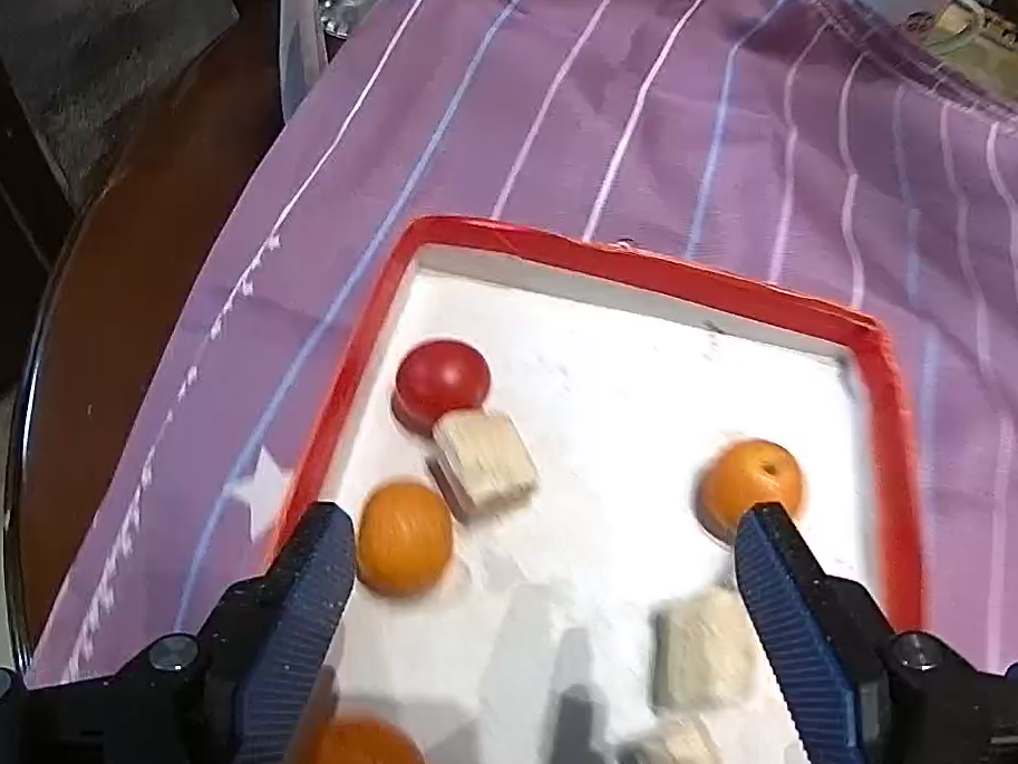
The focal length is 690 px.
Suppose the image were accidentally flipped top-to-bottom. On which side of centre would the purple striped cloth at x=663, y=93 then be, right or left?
Right

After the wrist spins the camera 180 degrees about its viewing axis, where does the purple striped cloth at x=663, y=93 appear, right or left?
Left

